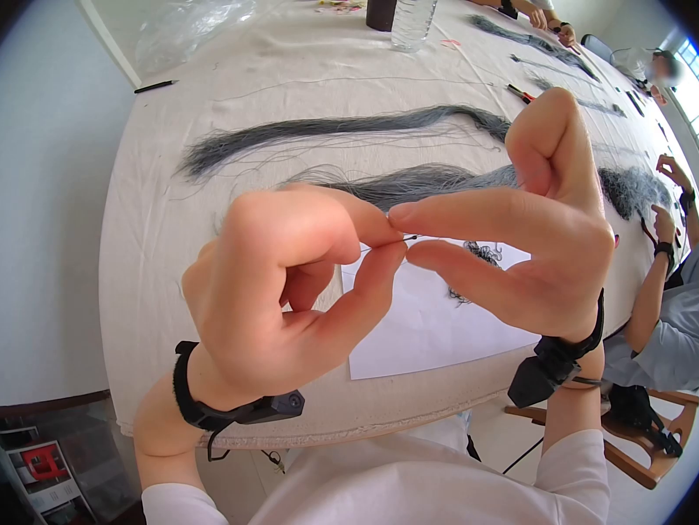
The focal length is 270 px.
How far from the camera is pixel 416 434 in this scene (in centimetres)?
34.5

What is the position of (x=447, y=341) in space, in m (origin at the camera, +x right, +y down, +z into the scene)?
(0.107, 0.085, 0.268)

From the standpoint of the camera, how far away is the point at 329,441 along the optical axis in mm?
242

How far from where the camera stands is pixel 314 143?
32.2 cm

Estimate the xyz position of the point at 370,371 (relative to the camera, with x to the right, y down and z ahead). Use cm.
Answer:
(2.2, 11.2, 26.0)

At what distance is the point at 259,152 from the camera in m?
0.314

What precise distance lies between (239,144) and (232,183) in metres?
0.059

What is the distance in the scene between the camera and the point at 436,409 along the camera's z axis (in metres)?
0.253

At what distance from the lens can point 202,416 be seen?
0.133 metres

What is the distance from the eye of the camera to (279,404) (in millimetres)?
171

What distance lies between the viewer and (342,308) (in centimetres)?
11.0

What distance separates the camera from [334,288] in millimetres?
281

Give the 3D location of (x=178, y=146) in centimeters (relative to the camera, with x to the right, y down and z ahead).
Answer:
(-25.4, -17.3, 30.9)
